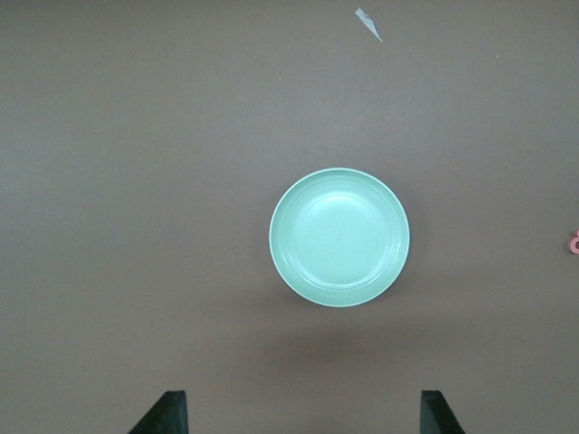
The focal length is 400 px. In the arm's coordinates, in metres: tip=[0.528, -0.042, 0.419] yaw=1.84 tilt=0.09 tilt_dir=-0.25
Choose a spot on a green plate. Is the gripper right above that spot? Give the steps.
Green plate: pixel (339, 225)
Spot straight below the gripper: (336, 243)
Gap right in the image ≈ 0.005 m
Gap up in the image ≈ 0.027 m
Image right, in the arm's axes = (cos(yaw), sin(yaw)) = (cos(1.84), sin(1.84)) = (-0.266, 0.964)
Image up, in the arm's axes = (-sin(yaw), cos(yaw)) = (-0.964, -0.266)
Move = gap right · image right + gap up · image up = 0.005 · (-0.266, 0.964) + 0.027 · (-0.964, -0.266) = (-0.027, -0.002) m
Goal = tip + move = (0.528, -0.042) + (-0.027, -0.002) = (0.501, -0.044) m
Length of the move = √((-0.027)² + (-0.002)²) = 0.027 m
Lined up (within 0.02 m)? 0.027 ≥ 0.02, so no
